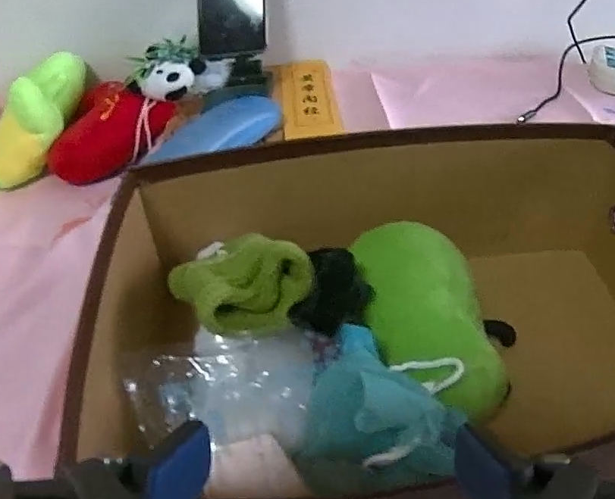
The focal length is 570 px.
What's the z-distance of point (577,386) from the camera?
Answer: 30.9 cm from the camera.
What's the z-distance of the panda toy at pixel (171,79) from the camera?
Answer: 55.9 cm from the camera.
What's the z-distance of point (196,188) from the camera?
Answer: 34.1 cm from the camera.
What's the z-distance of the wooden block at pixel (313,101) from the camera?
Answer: 58.5 cm from the camera.
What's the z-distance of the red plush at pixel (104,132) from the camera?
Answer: 52.5 cm from the camera.
